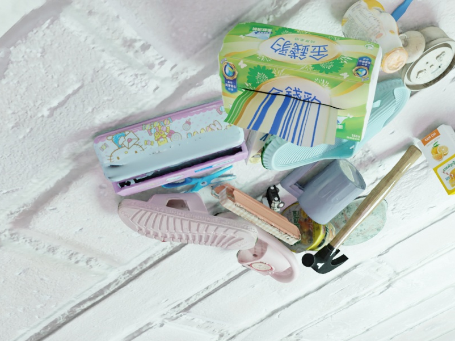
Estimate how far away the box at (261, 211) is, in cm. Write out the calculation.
Opposite edges: (214, 188), (300, 239)
Physical size ≈ 17.8 cm
Size in the image = √((300 - 214)² + (239 - 188)²) = 100 px
Focal length ≈ 520 px
Distance = focal length × physical size / size in the image = 520 × 17.8 / 100 = 92.6 cm
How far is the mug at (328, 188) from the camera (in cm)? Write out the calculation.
Opposite edges: (301, 208), (351, 163)
Physical size ≈ 12.4 cm
Size in the image = √((351 - 301)² + (208 - 163)²) = 67 px
Distance = focal length × physical size / size in the image = 520 × 12.4 / 67 = 96.2 cm
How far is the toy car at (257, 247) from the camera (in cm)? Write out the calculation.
Opposite edges: (258, 228), (258, 271)
Physical size ≈ 9.0 cm
Size in the image = 271 - 228 = 43 px
Distance = focal length × physical size / size in the image = 520 × 9.0 / 43 = 108.8 cm
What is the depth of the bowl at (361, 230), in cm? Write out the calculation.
Opposite edges: (335, 232), (387, 202)
Physical size ≈ 13.2 cm
Size in the image = √((387 - 335)² + (232 - 202)²) = 60 px
Distance = focal length × physical size / size in the image = 520 × 13.2 / 60 = 114.4 cm
